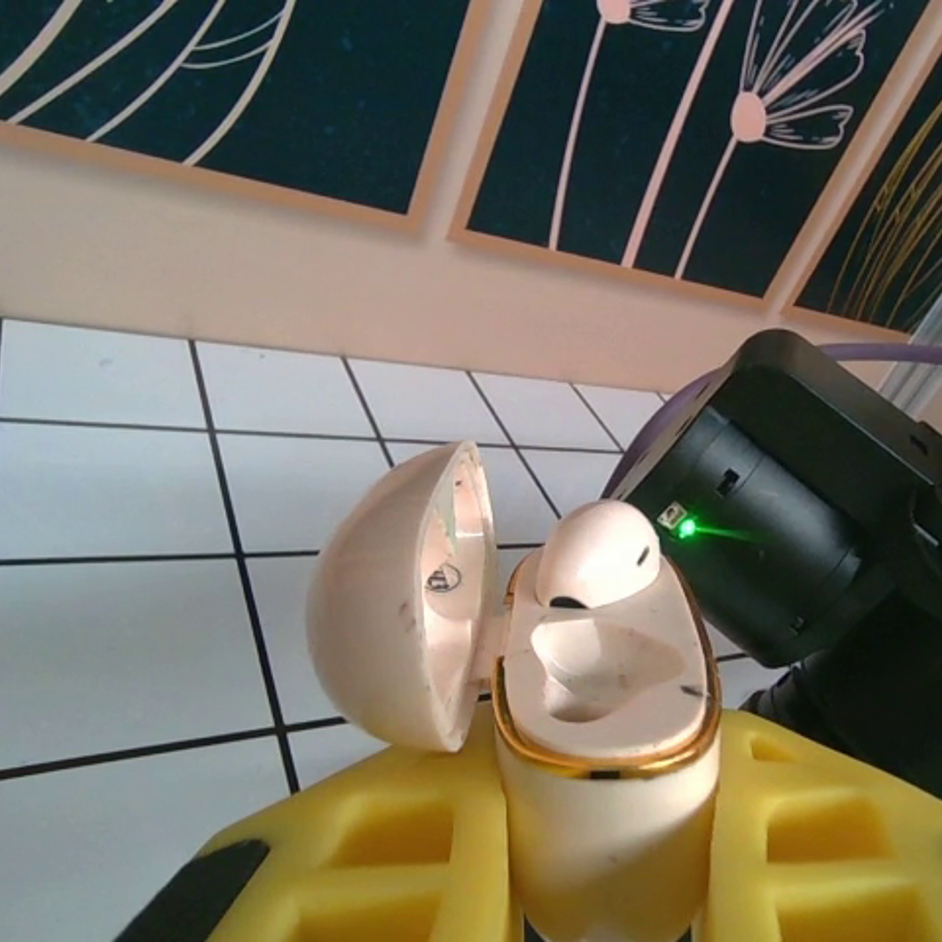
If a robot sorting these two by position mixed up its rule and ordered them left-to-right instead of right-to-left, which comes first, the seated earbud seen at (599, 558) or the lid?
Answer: the lid
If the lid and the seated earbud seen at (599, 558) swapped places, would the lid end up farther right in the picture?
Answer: yes
